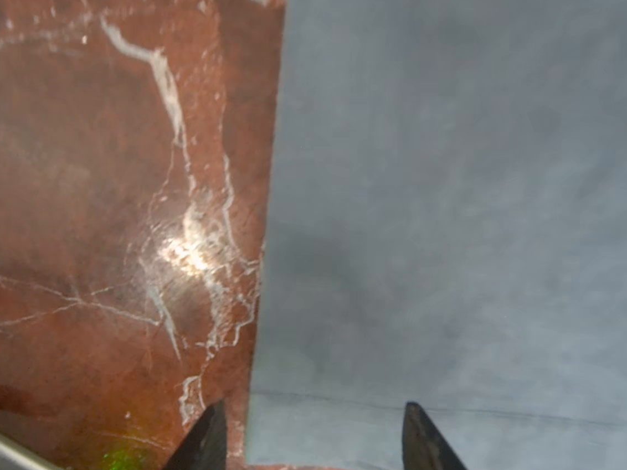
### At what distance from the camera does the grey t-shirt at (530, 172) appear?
Roughly 115 mm.

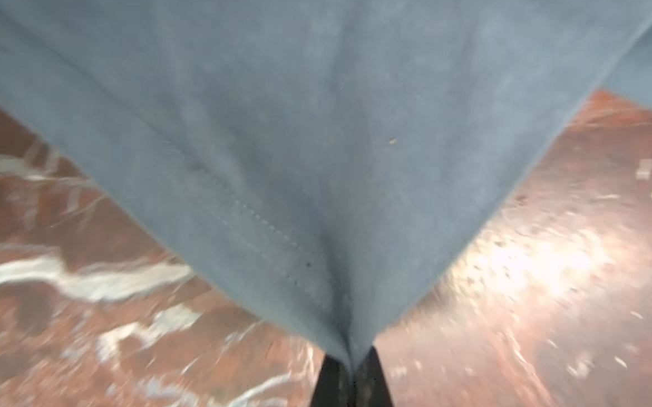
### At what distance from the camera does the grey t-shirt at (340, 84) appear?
Roughly 99 mm.

